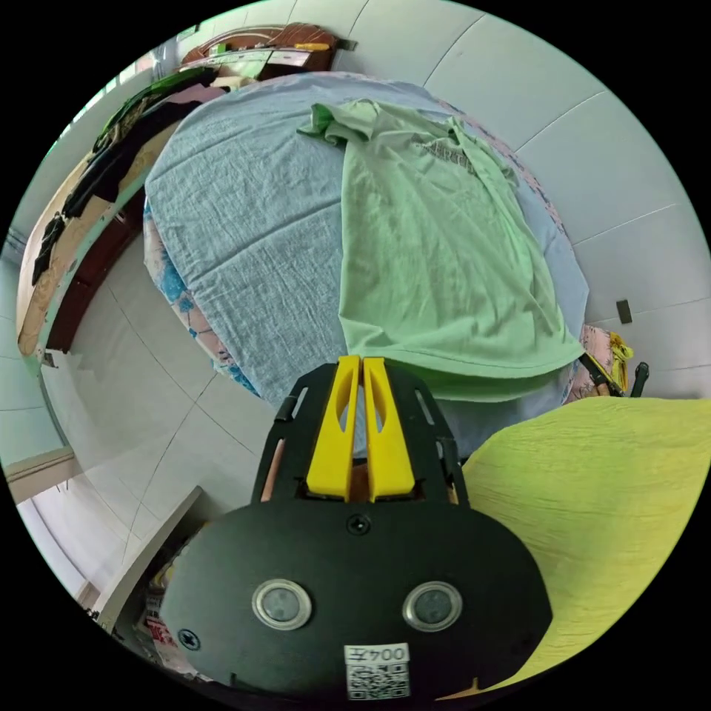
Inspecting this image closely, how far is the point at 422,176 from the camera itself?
0.45 metres

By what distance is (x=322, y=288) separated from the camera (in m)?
0.37

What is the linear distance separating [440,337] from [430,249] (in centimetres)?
21.1

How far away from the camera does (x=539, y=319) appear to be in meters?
0.50

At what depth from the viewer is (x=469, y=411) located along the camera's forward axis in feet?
1.47

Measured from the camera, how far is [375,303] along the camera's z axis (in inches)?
15.38

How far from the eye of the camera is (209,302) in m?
0.31

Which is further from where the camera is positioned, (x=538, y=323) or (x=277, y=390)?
(x=538, y=323)

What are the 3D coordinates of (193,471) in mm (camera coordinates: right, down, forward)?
(-1520, 1005, 1389)

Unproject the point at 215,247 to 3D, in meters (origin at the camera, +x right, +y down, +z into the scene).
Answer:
(-0.280, -0.220, 0.314)

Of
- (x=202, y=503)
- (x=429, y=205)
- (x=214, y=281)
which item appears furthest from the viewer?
(x=202, y=503)

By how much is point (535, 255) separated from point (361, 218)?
24.54 inches

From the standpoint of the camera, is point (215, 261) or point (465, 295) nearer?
point (215, 261)

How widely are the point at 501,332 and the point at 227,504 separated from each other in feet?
7.88

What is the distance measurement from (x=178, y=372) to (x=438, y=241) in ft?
6.48

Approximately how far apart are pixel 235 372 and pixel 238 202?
0.36 m

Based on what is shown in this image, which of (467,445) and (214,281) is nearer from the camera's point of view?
(214,281)

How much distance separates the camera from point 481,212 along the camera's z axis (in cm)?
50.6

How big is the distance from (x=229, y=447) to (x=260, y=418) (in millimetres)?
403

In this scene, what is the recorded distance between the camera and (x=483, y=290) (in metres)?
0.47

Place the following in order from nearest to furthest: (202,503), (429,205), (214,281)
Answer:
(214,281), (429,205), (202,503)

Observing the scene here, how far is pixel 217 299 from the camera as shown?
31.3 centimetres

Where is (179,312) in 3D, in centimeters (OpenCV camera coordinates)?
(-33.8, -9.0, 29.9)
